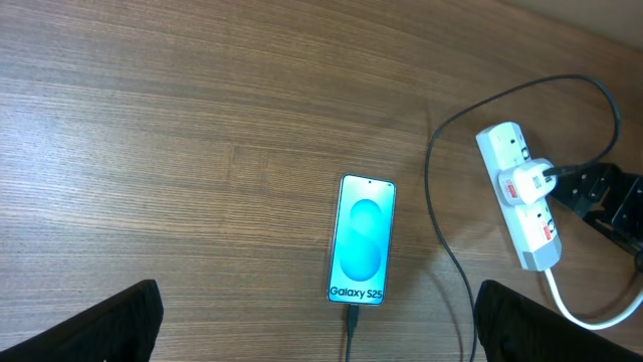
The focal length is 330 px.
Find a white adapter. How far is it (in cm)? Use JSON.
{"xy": [520, 184], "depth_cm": 40.1}
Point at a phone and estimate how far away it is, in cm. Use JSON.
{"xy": [367, 194], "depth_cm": 38.7}
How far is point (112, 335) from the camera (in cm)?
7.3
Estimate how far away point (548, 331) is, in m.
0.07
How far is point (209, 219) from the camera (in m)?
0.34
